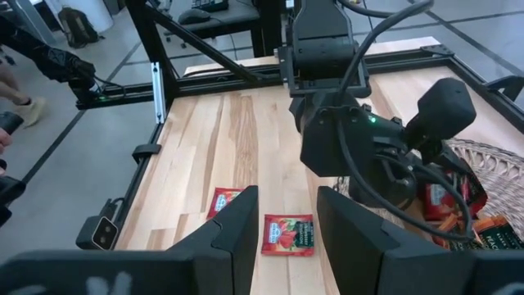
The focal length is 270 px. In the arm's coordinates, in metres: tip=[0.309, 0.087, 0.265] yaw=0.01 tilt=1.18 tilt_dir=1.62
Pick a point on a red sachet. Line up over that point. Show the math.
Red sachet: at (288, 240)
Going straight down, the gripper lands: below the image
Offset right in the image ≈ -0.001 m
Offset up in the image ≈ 0.126 m
Image right, in the arm's axes = (cos(yaw), sin(yaw)) = (cos(0.01), sin(0.01)) = (1.000, 0.010)
Image up, in the arm's axes = (-sin(yaw), cos(yaw)) = (-0.010, 1.000)
Move = offset right · image right + offset up · image up = -0.001 · (1.000, 0.010) + 0.126 · (-0.010, 1.000) = (-0.002, 0.126) m
Goal = tip + move = (0.309, 0.087) + (-0.002, 0.126) = (0.307, 0.213) m
Distance to move = √((-0.002)² + 0.126²) = 0.126 m
Lined up already (within 0.02 m)? 0.126 ≥ 0.02, so no
